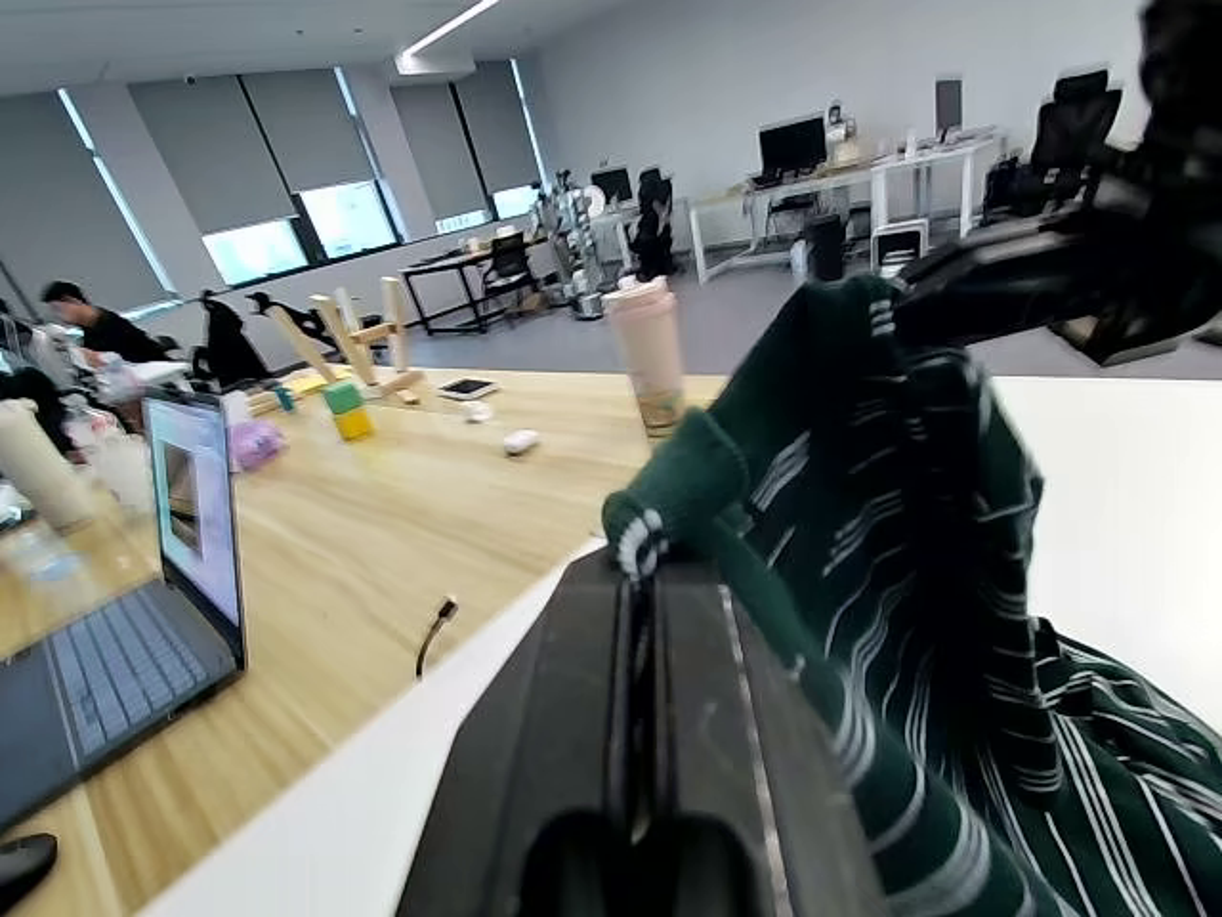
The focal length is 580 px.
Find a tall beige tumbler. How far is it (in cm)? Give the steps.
Pixel: (646, 354)
Edge pixels: (624, 364), (679, 345)
Size in pixels = √((679 - 624)² + (364 - 345)²) = 58 px
Actual size ≈ 6.7 cm
Depth = focal length × actual size / size in pixels = 580 × 6.7 / 58 = 67.0 cm
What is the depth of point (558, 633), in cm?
7.1
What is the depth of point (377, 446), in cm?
90.8
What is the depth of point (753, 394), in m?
0.117
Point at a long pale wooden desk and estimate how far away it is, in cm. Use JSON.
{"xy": [382, 518], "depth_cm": 68.0}
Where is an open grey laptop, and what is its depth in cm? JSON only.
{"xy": [136, 631], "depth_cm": 56.4}
